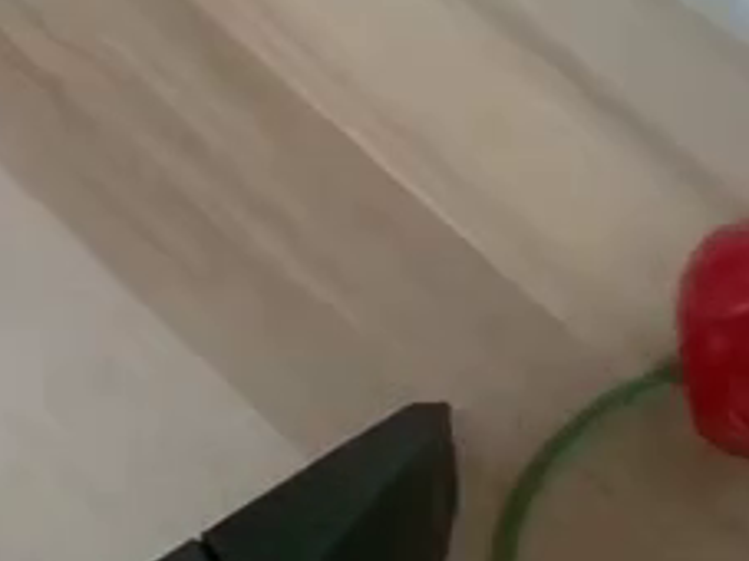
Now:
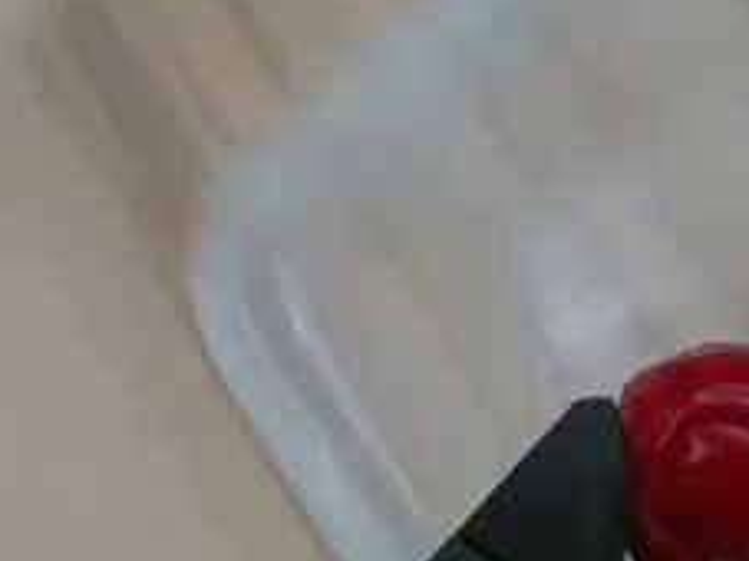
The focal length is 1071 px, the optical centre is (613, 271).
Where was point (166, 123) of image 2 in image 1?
out of view
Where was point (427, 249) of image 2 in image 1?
out of view
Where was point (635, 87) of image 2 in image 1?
out of view
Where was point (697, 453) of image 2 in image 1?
moved
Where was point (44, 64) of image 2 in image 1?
out of view
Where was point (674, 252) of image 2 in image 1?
out of view
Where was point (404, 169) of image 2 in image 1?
out of view
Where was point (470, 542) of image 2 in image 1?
on the gripper
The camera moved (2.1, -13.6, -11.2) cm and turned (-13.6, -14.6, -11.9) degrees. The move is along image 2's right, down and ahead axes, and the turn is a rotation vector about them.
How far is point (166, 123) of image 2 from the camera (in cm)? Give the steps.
Same point in image 1: out of view, so can't triangulate
Estimated depth ≈ 25.0 cm
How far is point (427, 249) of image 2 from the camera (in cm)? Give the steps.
Same point in image 1: out of view, so can't triangulate
Estimated depth ≈ 23.9 cm
